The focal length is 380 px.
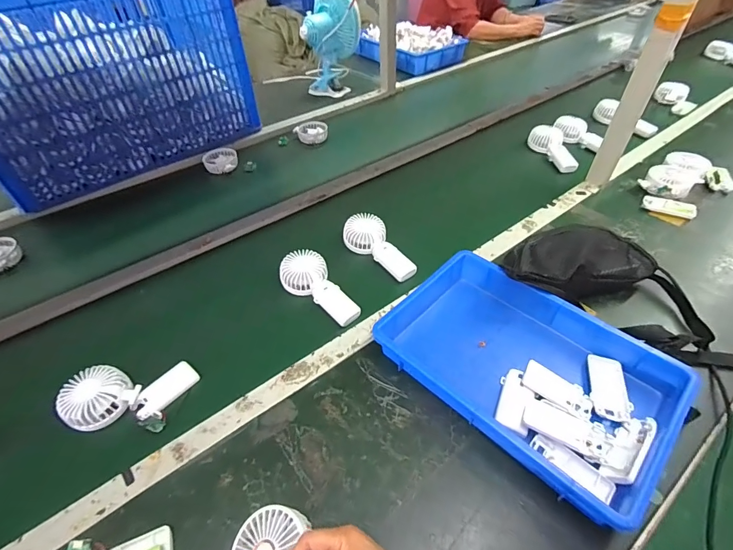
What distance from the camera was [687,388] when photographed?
48.0cm

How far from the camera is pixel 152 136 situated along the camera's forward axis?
101.9 cm

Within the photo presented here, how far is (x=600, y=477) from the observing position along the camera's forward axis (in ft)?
1.478

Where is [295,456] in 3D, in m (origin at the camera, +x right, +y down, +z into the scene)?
(-0.094, 0.240, 0.498)

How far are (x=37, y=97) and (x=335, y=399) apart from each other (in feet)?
3.025

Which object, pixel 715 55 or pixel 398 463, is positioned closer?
pixel 398 463

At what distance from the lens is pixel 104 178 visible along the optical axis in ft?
3.248

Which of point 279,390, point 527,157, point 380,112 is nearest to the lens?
point 279,390

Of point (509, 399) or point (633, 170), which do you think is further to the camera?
point (633, 170)

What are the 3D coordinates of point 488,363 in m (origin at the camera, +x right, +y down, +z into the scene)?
(0.188, 0.136, 0.581)

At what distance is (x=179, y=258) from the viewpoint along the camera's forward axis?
780 mm

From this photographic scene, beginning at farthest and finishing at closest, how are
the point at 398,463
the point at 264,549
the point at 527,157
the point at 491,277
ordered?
1. the point at 527,157
2. the point at 491,277
3. the point at 398,463
4. the point at 264,549

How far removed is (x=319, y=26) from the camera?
1.268 meters

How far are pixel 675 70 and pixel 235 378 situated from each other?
2245mm

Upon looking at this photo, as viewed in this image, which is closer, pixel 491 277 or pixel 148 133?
pixel 491 277

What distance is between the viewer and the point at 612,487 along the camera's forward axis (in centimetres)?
44.1

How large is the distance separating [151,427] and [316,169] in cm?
80.0

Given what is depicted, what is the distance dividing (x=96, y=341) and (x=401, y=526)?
0.602 m

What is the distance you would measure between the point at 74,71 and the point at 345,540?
1.061 m

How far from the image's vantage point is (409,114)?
1837mm

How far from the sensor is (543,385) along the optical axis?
53.3 centimetres

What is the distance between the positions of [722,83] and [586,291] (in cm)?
156.5

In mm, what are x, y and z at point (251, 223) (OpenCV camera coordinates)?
(-263, -118, 863)
